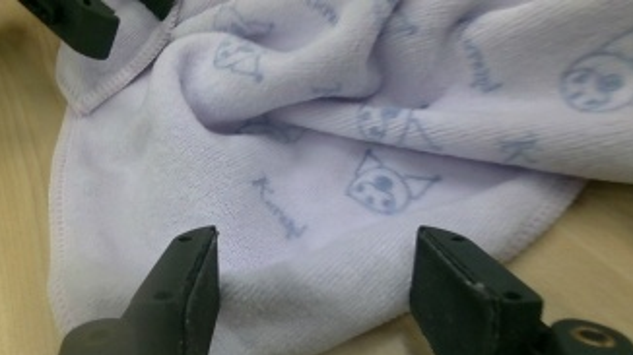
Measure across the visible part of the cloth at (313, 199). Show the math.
Physical size ≈ 18.1 cm
Edges: (51, 199), (571, 199)
Apparent size = 571 − 51 = 520 px
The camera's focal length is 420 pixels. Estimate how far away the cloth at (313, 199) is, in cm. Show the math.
Depth = focal length × physical size / apparent size = 420 × 18.1 / 520 = 14.6 cm
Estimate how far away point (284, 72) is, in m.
0.145
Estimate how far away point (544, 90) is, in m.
0.129
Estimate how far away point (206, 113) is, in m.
0.156
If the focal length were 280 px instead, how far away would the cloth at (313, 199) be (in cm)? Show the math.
Depth = focal length × physical size / apparent size = 280 × 18.1 / 520 = 9.7 cm
